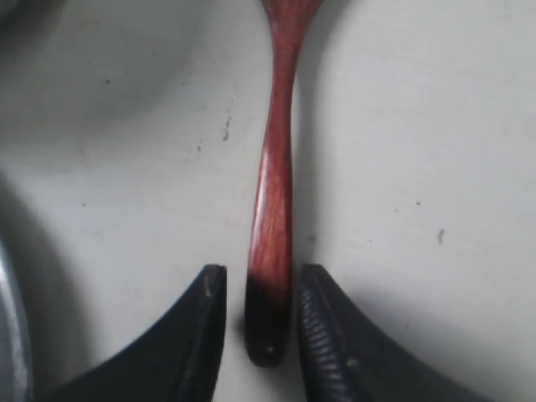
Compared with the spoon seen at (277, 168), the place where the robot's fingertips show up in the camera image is lower.
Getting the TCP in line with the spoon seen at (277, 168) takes 0.4 cm to the right and 3.1 cm up.
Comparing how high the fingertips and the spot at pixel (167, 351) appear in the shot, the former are higher.
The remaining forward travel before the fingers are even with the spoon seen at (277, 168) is 2.2 cm.
